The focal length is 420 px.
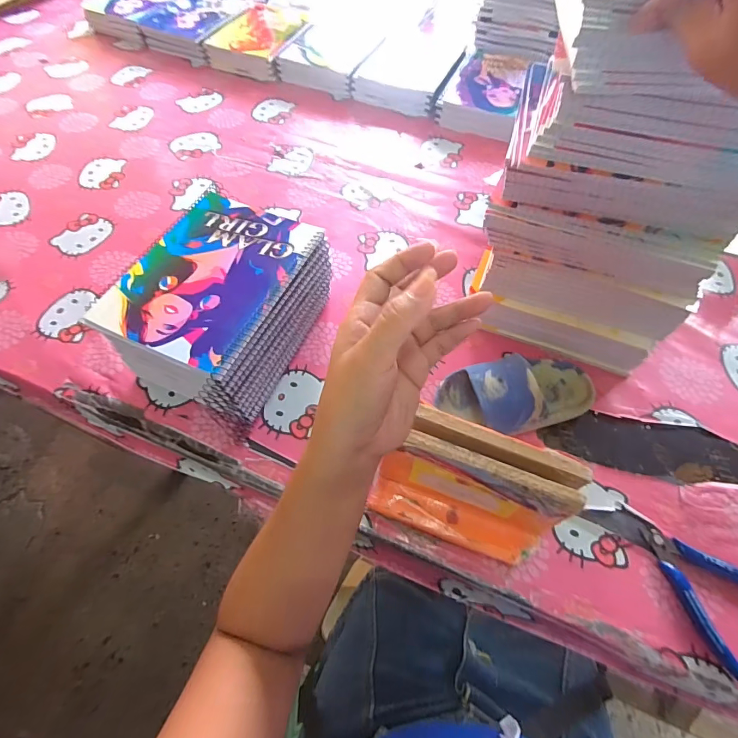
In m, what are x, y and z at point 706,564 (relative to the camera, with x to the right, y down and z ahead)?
(0.305, 0.177, 0.382)

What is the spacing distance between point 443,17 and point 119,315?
1.026 m

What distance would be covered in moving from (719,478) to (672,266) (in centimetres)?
23.0

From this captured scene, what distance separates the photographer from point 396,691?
17.10 inches

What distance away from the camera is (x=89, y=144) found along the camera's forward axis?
72.4 cm

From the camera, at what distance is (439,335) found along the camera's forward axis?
28.7 cm

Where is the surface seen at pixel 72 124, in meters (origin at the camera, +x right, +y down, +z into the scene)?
(-0.527, -0.434, 0.751)

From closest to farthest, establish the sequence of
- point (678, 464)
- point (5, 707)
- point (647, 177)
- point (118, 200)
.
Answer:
point (647, 177)
point (678, 464)
point (118, 200)
point (5, 707)

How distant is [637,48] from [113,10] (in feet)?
3.636

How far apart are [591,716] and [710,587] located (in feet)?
0.672

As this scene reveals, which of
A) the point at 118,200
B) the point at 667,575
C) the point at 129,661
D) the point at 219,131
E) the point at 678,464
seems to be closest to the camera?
the point at 667,575

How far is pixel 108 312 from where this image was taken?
389 millimetres

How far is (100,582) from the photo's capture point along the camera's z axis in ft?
3.888

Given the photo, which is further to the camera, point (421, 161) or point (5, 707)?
point (5, 707)

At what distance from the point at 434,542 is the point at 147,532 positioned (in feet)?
3.669

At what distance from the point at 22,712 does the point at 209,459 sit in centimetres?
147.3

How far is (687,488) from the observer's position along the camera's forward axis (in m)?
0.425

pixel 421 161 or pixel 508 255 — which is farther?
pixel 421 161

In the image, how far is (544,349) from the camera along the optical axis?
1.666 ft

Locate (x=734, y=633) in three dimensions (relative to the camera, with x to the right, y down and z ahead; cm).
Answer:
(31.1, 22.5, 35.9)

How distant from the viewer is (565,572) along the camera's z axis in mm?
385

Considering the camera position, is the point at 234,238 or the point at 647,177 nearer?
the point at 647,177

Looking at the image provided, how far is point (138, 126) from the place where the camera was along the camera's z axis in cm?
74.9
